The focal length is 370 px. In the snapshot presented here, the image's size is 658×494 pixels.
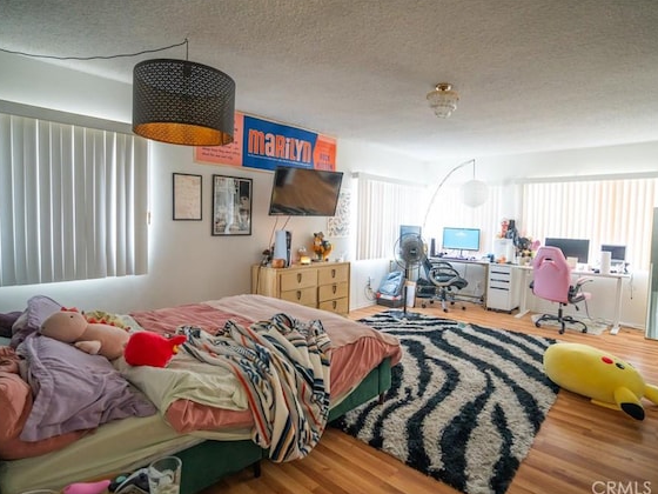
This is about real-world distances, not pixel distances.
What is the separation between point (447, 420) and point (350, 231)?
3436mm

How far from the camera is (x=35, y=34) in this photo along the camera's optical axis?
7.75ft

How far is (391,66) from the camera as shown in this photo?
2607 millimetres

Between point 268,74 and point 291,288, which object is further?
point 291,288

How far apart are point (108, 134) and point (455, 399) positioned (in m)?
3.44

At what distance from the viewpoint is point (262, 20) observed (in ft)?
6.83

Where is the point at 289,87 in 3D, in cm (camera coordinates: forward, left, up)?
(315, 33, 134)

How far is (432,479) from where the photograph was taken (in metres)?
1.93

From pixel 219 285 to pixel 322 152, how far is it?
7.16 ft

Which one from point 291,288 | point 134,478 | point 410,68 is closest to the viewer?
point 134,478

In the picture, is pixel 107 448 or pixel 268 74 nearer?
pixel 107 448

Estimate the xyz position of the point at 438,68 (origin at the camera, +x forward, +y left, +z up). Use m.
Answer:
(2.61, -0.78, 1.26)

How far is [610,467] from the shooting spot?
6.62ft

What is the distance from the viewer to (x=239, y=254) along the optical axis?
4.13 metres

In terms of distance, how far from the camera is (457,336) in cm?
420

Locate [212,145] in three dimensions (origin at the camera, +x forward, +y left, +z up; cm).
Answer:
(216, 66, 58)

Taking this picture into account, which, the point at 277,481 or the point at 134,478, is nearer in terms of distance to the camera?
the point at 134,478

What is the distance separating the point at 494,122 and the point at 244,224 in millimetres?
2930

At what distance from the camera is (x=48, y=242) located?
286 centimetres

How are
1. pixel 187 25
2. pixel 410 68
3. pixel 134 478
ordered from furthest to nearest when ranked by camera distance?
pixel 410 68, pixel 187 25, pixel 134 478

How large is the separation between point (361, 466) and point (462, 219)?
16.8 ft

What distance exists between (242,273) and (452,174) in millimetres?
4174

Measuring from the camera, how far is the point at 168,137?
82.8 inches
